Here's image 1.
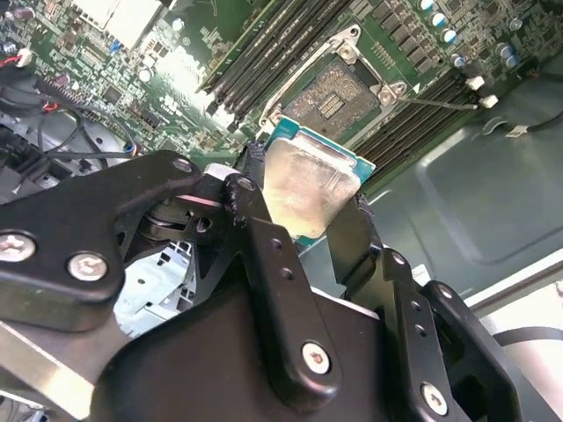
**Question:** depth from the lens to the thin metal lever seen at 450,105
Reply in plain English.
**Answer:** Approximately 272 mm.

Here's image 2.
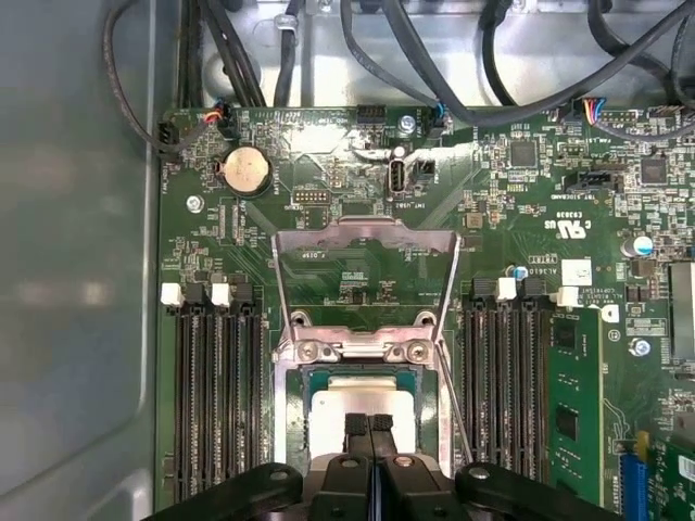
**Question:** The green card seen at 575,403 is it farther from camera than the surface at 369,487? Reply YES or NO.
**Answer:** YES

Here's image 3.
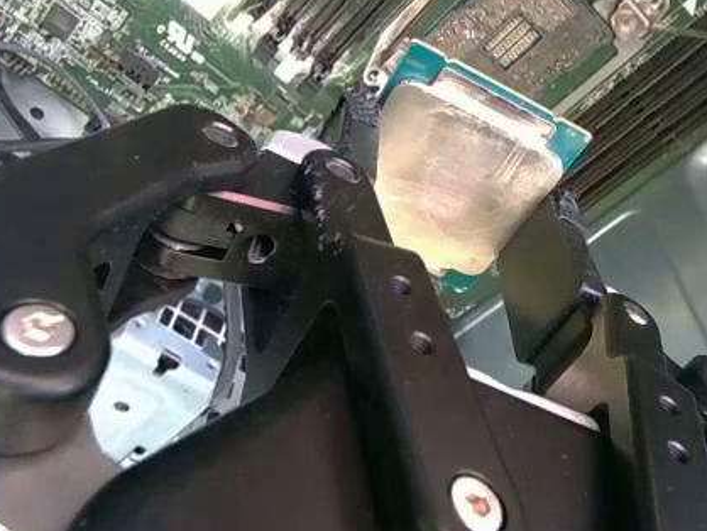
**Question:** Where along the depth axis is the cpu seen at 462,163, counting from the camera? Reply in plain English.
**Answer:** Around 142 mm.

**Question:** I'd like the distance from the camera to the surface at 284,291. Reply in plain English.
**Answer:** Looks like 111 mm.

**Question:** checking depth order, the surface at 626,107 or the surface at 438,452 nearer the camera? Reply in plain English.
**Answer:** The surface at 438,452 is closest.

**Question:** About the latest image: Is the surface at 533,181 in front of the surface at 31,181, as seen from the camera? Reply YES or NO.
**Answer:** NO

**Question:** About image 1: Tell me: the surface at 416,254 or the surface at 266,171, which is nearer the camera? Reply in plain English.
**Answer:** Pretty sure it's the surface at 266,171.

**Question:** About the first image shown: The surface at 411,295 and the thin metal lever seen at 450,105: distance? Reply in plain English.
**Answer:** Roughly 227 mm in a straight line.

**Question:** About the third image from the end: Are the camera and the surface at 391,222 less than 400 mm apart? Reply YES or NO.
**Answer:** YES

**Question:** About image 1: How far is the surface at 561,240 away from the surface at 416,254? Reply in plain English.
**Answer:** Around 85 mm.

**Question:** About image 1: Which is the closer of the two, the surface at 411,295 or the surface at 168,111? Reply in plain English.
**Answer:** Going with the surface at 411,295.

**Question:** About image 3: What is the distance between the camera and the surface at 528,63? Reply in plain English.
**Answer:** 249 mm from the camera.

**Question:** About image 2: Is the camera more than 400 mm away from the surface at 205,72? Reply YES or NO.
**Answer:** NO

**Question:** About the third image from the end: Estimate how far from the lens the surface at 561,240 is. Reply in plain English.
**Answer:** I'd estimate 177 mm.

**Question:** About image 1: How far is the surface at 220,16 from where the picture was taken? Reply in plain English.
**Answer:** 241 mm, roughly.

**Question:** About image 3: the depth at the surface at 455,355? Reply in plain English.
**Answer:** The surface at 455,355 sits about 80 mm away.

